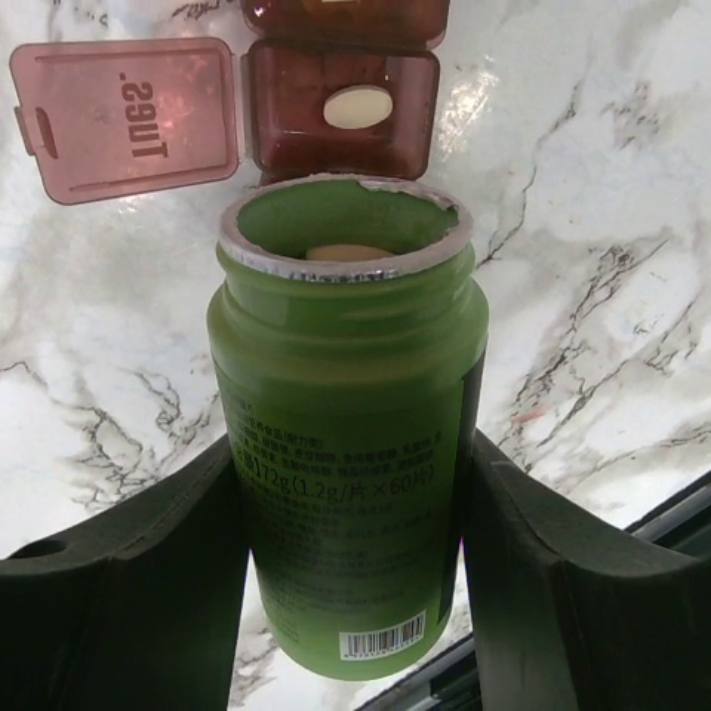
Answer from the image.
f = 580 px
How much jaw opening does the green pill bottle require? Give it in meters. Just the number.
0.044
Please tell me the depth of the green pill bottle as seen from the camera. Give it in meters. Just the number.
0.087
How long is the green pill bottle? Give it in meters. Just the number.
0.107
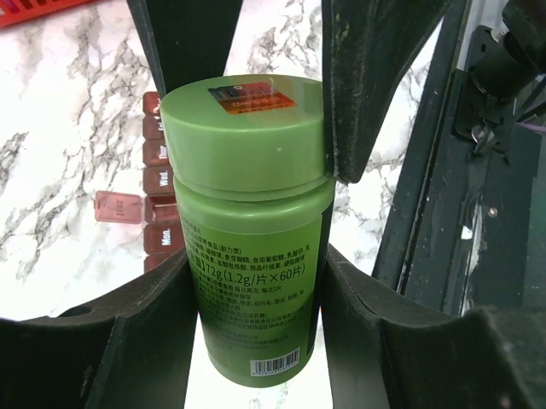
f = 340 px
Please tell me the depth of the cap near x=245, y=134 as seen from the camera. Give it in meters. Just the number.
0.072
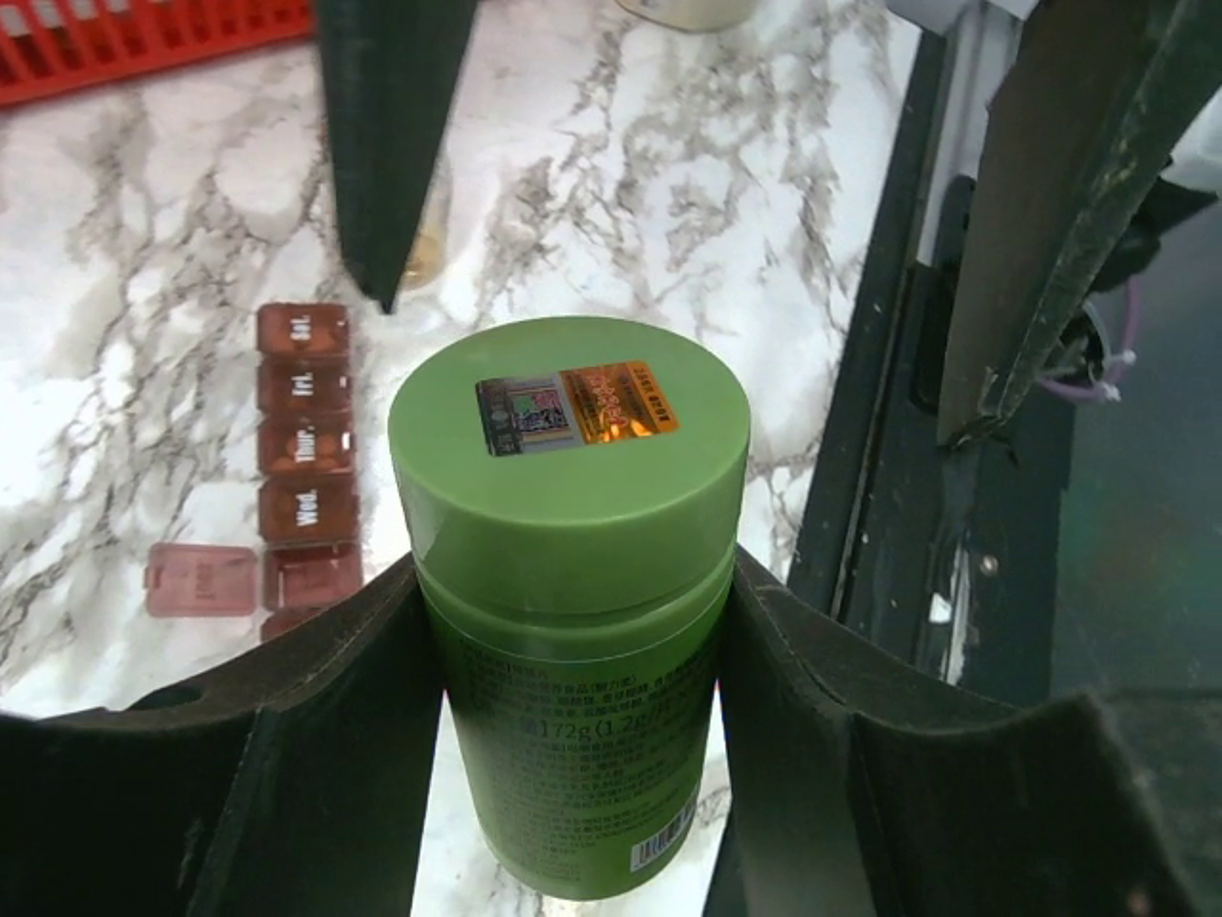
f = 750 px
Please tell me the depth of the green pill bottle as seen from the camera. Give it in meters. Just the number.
0.093
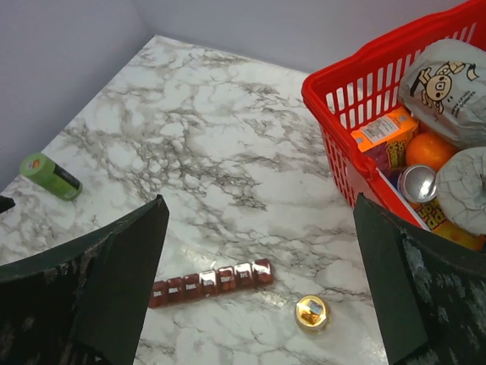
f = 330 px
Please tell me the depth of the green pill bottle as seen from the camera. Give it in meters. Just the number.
0.588
